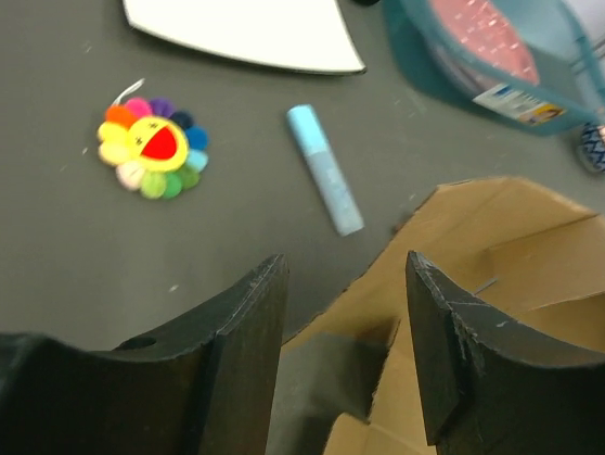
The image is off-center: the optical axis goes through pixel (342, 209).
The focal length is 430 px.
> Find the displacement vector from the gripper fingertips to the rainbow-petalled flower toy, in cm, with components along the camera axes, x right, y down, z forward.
-12.6, -6.3, 12.9
